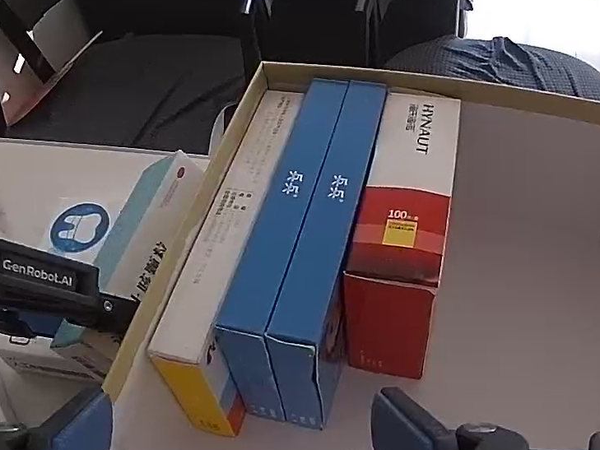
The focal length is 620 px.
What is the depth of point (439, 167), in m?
0.313
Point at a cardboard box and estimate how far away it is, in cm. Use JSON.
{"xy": [255, 288], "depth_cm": 28.5}
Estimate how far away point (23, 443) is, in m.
0.097
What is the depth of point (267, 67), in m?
0.375
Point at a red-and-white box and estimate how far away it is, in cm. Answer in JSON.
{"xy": [397, 251], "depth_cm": 28.7}
